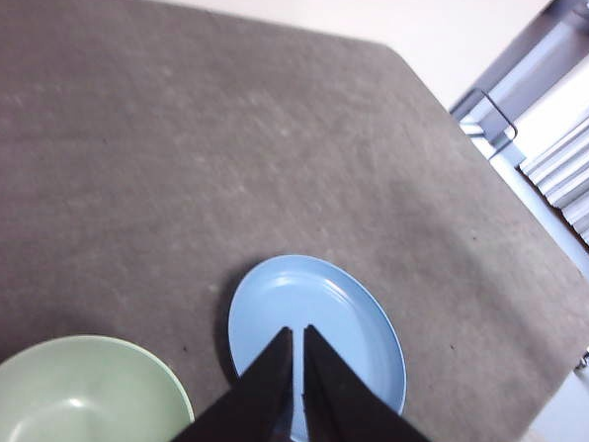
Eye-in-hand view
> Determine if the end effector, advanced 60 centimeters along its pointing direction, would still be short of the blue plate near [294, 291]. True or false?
False
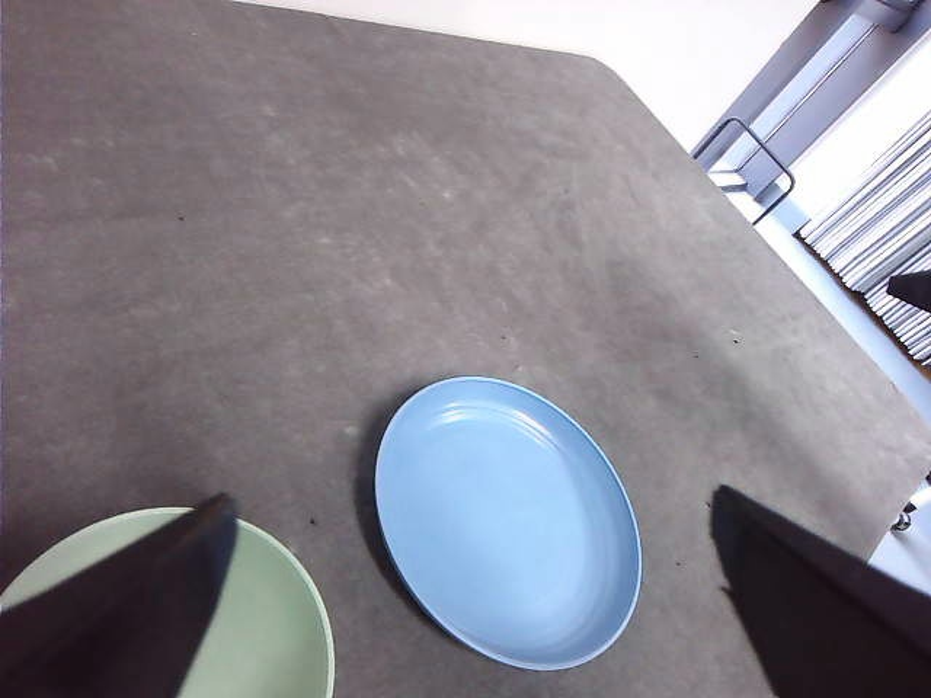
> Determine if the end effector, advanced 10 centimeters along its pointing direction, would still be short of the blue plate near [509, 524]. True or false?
True
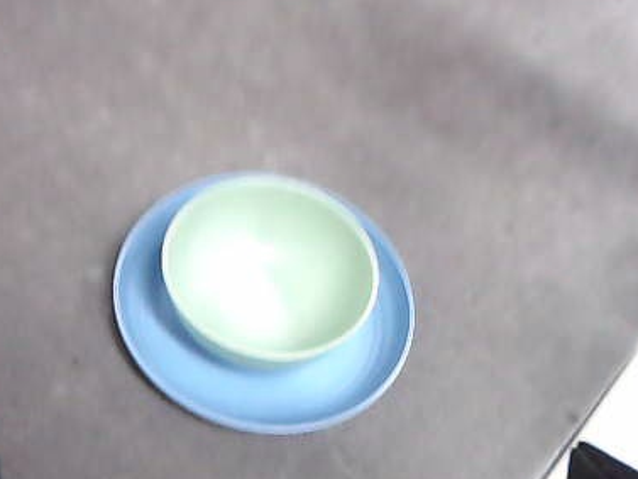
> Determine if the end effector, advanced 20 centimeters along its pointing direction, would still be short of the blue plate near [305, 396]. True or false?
True
